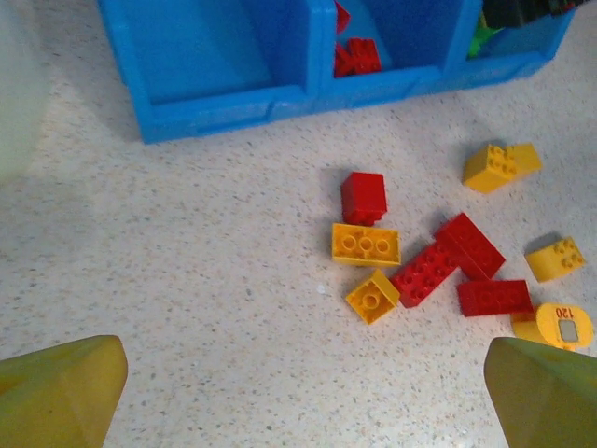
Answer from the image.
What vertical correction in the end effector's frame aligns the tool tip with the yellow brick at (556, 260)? 13.1 centimetres down
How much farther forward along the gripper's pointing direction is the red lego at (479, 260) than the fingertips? roughly 22.8 centimetres
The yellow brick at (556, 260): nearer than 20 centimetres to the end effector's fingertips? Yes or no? no
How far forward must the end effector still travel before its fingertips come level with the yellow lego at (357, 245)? roughly 21.3 centimetres
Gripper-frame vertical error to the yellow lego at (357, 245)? 9.1 centimetres down
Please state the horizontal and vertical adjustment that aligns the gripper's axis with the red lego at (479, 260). 16.9 centimetres right / 11.7 centimetres down
